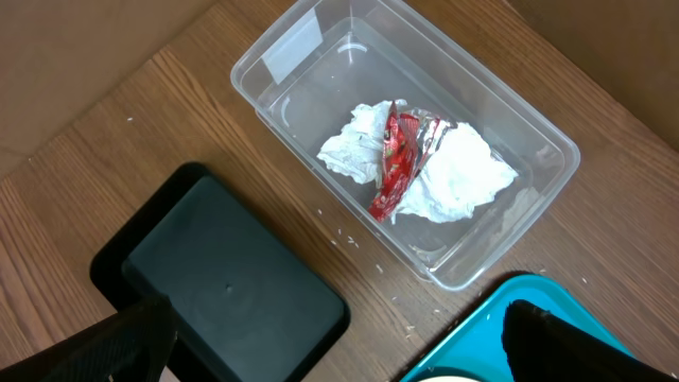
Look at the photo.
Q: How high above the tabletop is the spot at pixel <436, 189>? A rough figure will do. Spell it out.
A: four centimetres
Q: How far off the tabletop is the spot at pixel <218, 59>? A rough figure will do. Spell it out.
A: zero centimetres
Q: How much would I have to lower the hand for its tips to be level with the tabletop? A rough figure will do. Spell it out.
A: thirty-three centimetres
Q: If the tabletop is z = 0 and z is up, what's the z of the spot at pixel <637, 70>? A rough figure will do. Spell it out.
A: five centimetres
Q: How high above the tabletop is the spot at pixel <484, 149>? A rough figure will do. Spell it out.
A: two centimetres
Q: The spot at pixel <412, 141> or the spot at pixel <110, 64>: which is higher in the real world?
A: the spot at pixel <412, 141>
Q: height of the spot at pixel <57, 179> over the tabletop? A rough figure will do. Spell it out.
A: zero centimetres
